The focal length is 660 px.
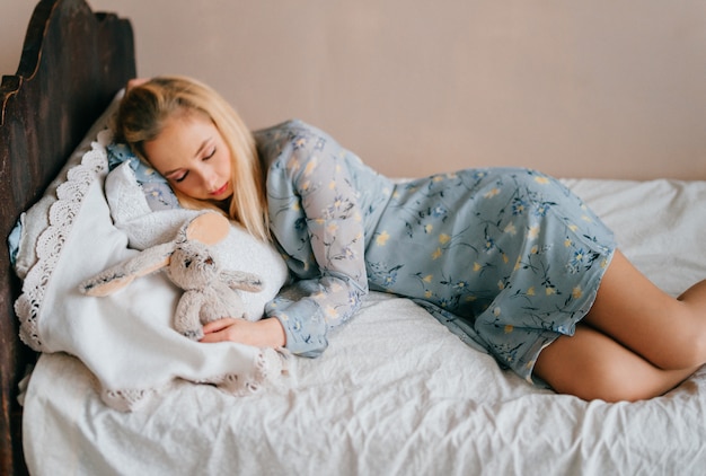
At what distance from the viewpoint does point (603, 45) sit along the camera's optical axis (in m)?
1.88

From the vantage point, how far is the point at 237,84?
2.01 m

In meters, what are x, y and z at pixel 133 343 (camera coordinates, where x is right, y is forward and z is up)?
(-0.35, 1.06, -0.17)

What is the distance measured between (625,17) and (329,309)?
1.25 metres

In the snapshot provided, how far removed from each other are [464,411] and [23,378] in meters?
0.72

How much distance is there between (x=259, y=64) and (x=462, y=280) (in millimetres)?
1008

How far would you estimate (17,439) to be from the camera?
104cm

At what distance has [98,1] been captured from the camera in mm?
1930

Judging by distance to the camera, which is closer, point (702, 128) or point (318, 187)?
point (318, 187)

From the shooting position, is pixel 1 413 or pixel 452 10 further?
pixel 452 10

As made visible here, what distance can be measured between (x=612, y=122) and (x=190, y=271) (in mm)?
1421

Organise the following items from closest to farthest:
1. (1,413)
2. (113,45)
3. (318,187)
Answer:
(1,413) < (318,187) < (113,45)

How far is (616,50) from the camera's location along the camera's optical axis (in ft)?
6.16

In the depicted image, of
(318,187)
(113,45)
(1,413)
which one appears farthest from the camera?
(113,45)

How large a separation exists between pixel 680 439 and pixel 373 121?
4.25 feet

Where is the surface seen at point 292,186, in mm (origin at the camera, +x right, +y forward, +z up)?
(-120, 1309, 102)

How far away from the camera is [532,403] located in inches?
43.3

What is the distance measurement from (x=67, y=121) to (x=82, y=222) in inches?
14.2

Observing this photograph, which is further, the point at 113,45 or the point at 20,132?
the point at 113,45

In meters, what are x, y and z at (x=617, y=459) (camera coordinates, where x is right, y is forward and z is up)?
(0.41, 1.02, -0.34)

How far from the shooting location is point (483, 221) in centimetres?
136

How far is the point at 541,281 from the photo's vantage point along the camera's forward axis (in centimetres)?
125

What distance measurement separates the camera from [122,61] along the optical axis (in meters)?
1.81
